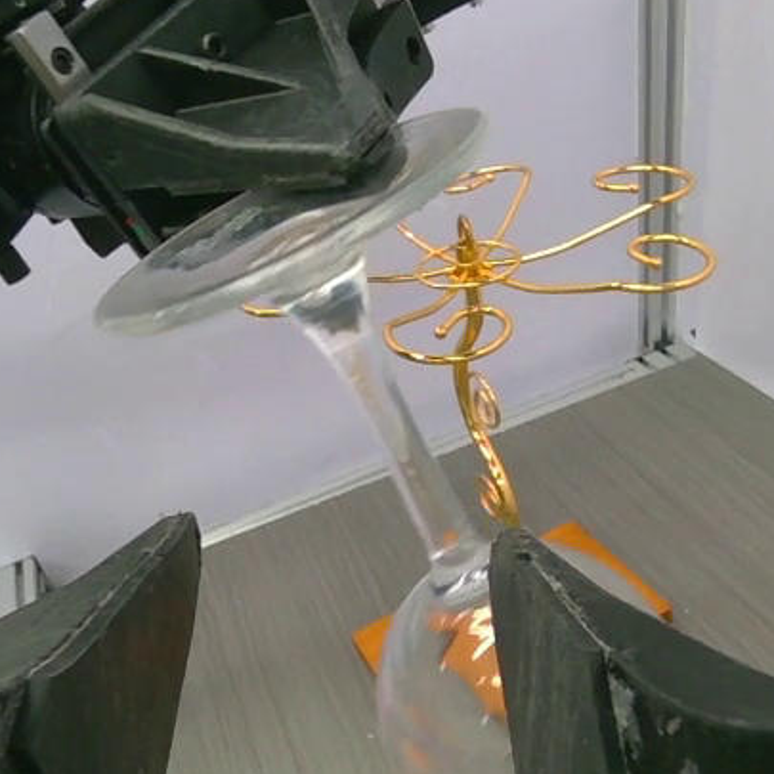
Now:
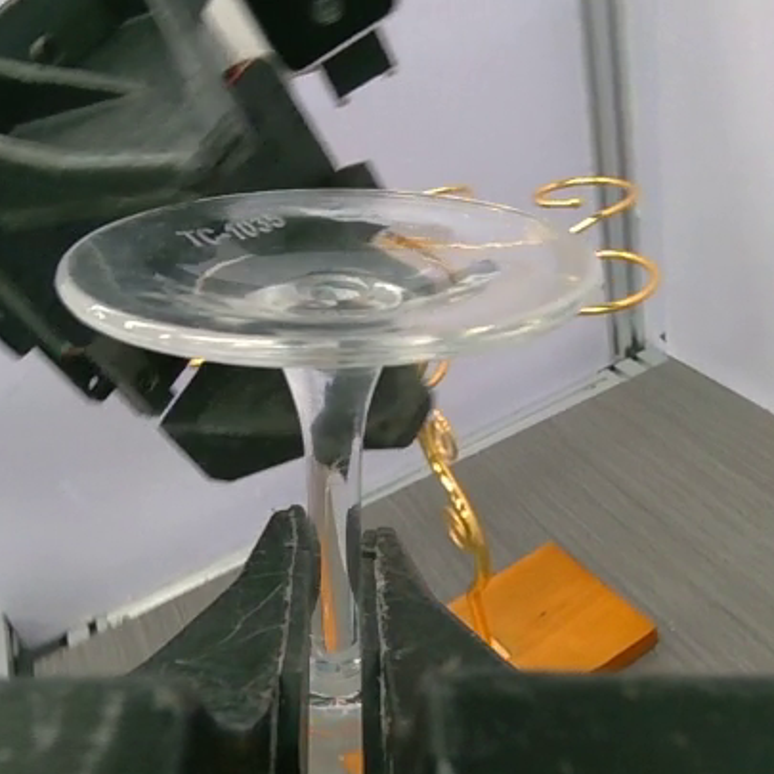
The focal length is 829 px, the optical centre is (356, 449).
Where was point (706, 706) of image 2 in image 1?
on the gripper
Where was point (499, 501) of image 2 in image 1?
[524, 479]
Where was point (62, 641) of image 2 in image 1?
hidden
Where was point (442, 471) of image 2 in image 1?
[481, 439]
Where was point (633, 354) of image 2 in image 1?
[662, 348]
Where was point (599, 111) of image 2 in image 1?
[649, 104]
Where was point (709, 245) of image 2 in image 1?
[748, 244]
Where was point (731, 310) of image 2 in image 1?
[763, 309]
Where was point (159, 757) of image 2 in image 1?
on the gripper
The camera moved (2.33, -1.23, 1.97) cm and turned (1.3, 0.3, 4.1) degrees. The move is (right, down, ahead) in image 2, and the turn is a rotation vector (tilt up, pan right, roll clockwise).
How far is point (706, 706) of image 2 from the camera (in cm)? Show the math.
Same point in image 1: it moves with the camera, so can't triangulate
Depth by eye ≈ 3.4 cm
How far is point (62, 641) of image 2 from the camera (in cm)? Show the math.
Same point in image 1: hidden, so can't triangulate
Depth by eye ≈ 78.7 cm
